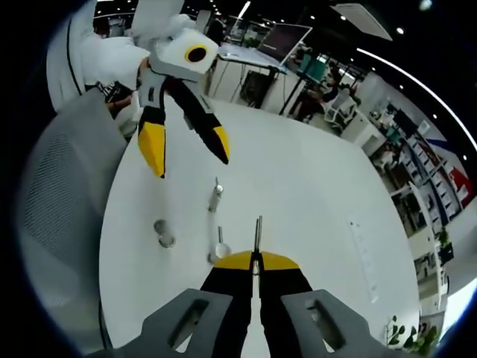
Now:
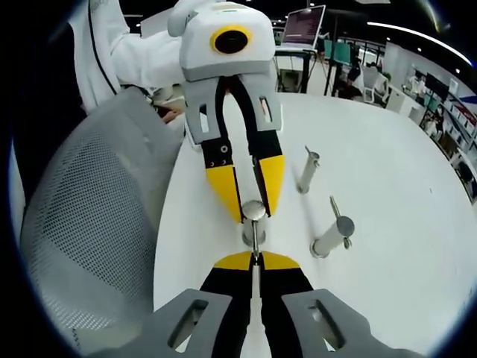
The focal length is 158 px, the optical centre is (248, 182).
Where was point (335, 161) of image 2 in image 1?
[250, 183]
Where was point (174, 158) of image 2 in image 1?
[120, 156]
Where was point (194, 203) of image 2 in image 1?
[129, 202]
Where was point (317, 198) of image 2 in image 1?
[222, 214]
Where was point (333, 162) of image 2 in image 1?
[248, 184]
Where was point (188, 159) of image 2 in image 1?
[133, 160]
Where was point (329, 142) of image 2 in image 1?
[252, 164]
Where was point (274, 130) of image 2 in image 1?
moved
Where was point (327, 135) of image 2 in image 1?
[254, 156]
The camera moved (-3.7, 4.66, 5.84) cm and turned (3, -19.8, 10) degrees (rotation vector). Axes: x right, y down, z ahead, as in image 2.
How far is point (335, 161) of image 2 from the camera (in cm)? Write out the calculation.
Match in image 1: (250, 183)
Lens distortion: too large to triangulate
Estimated depth: about 25.4 cm
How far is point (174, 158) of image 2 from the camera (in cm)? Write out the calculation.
Match in image 1: (120, 156)
Lens distortion: too large to triangulate
Estimated depth: about 28.0 cm
